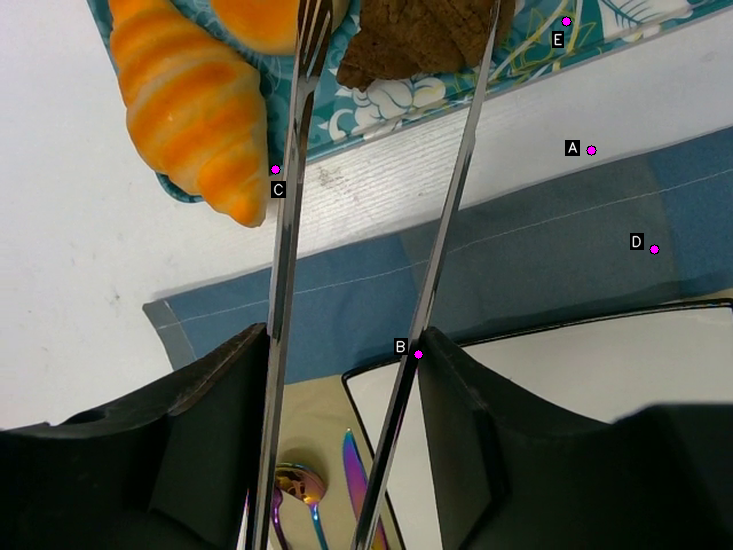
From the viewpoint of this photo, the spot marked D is 23.6 centimeters away.
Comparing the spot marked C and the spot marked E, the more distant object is the spot marked C.
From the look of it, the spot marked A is 23.5 centimeters from the camera.
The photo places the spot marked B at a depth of 15.5 centimeters.
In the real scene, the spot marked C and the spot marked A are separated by 17.6 centimeters, point to point.
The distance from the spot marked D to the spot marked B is 16.4 centimeters.
